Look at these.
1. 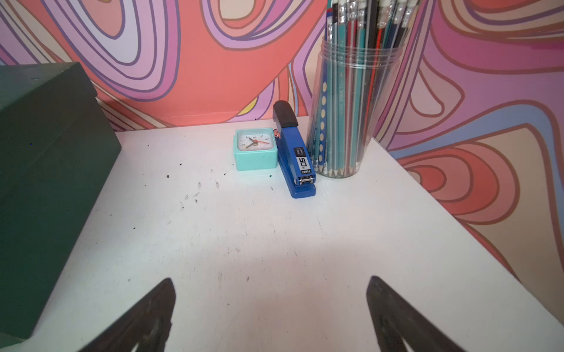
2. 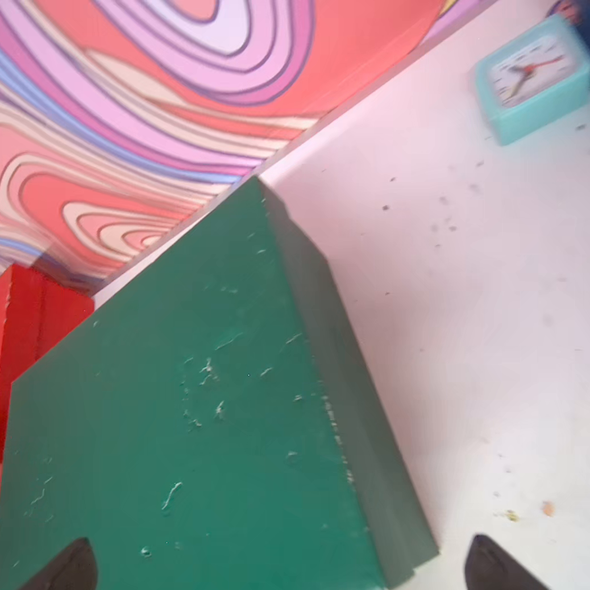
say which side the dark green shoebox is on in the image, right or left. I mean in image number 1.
Left
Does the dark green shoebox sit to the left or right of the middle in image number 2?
Left
